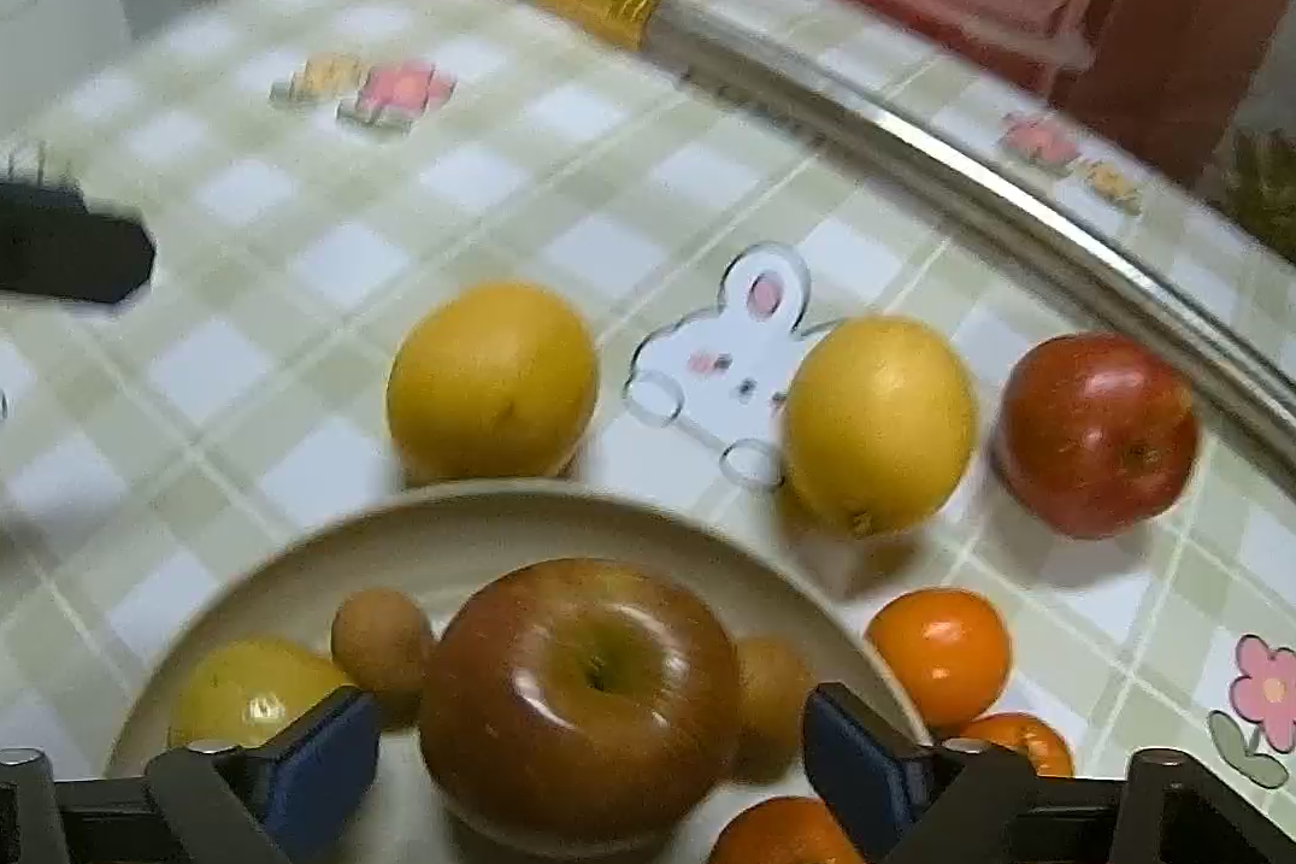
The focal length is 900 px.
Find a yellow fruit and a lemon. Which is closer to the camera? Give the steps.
Yellow fruit: pixel (876, 427), depth: about 22.1 cm
Lemon: pixel (247, 688), depth: about 17.2 cm
Depths: 17.2 < 22.1
Closer: lemon
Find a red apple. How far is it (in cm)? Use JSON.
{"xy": [1097, 438], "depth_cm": 22.5}
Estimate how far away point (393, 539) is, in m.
0.217
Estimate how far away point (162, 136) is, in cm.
34.0
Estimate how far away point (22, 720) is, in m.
0.208
